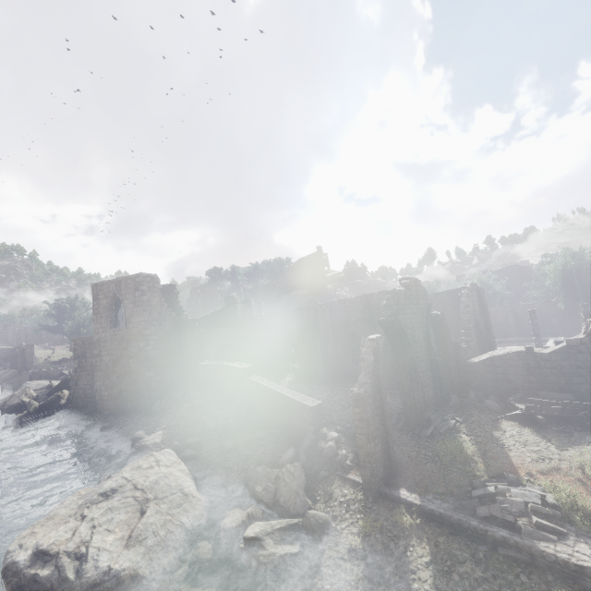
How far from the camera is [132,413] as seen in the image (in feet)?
78.5

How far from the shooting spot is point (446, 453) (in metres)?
12.3

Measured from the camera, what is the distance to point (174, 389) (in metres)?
25.8

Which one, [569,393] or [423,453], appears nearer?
[423,453]

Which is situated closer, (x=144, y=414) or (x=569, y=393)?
(x=569, y=393)

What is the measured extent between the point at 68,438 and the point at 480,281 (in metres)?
54.9

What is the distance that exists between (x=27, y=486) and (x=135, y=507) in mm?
12407

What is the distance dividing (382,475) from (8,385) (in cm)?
5397

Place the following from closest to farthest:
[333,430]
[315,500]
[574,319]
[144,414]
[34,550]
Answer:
[34,550], [315,500], [333,430], [144,414], [574,319]

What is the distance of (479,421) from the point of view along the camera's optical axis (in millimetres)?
15055

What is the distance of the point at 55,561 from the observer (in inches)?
324

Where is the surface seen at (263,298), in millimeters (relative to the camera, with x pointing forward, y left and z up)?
(66875, 7210, -731)

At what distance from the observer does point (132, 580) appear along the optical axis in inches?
342

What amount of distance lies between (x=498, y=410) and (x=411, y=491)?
8.48 meters

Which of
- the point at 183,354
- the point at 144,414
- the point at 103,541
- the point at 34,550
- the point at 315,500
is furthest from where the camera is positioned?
the point at 183,354

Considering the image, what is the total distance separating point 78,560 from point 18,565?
1.36m

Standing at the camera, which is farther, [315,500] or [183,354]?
[183,354]

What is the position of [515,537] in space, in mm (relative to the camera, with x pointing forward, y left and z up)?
(8031, -5986, -6588)

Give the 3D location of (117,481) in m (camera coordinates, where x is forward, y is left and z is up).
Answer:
(11.17, 6.72, -7.03)

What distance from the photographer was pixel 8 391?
1563 inches

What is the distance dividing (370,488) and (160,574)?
24.8ft

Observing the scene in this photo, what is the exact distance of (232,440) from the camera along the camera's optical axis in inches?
652

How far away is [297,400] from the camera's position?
1550 cm
